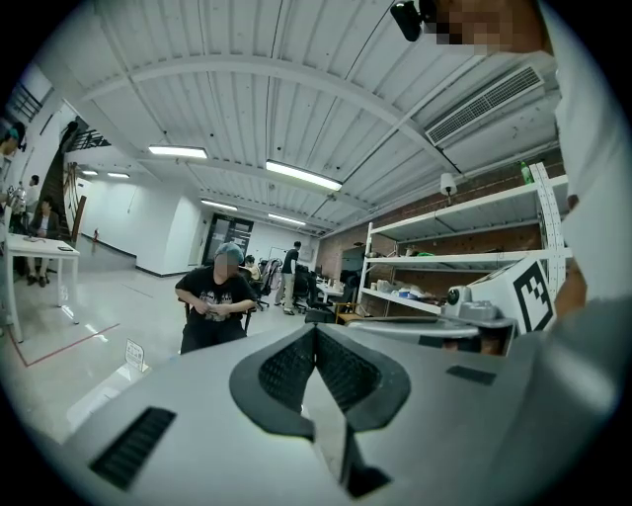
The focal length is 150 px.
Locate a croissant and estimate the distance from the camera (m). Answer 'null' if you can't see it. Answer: null
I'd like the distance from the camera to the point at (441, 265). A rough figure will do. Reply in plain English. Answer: In camera coordinates, the point at (441, 265) has a depth of 1.3 metres.
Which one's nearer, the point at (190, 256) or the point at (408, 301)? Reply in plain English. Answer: The nearer to the camera, of the point at (190, 256) and the point at (408, 301), is the point at (408, 301).
